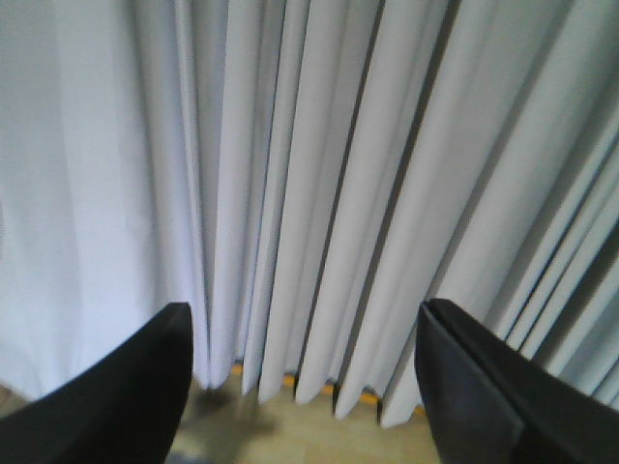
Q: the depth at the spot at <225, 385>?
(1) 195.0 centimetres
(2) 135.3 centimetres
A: (2)
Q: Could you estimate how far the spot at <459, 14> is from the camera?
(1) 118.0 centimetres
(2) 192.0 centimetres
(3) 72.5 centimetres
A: (3)
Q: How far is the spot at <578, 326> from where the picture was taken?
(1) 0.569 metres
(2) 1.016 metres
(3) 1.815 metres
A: (2)
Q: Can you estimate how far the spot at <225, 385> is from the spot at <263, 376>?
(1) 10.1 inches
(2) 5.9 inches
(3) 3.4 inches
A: (2)
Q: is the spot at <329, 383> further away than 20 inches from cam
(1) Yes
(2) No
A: (1)
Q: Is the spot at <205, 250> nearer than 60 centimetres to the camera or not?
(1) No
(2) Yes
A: (1)
